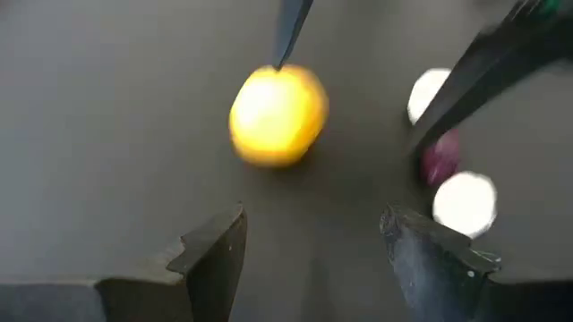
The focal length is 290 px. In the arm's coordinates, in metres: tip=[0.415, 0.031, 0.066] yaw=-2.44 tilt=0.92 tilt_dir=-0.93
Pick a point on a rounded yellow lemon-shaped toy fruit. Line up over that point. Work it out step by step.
Rounded yellow lemon-shaped toy fruit: at (279, 110)
Going straight down, the gripper lands at: (297, 260)
Offset right in the picture ≈ -0.013 m
Offset up in the picture ≈ 0.065 m
Picture right, in the arm's axes = (cos(yaw), sin(yaw)) = (cos(-2.44), sin(-2.44)) = (-0.764, -0.645)
Picture up, in the arm's axes = (-sin(yaw), cos(yaw)) = (0.645, -0.764)
Move = offset right × picture right + offset up × picture up = -0.013 × (-0.764, -0.645) + 0.065 × (0.645, -0.764) = (0.052, -0.041) m
Goal = tip + move = (0.415, 0.031) + (0.052, -0.041) = (0.467, -0.010) m
Length of the move = √(0.052² + (-0.041)²) = 0.066 m
Lined up already (within 0.02 m)? 0.066 ≥ 0.02, so no
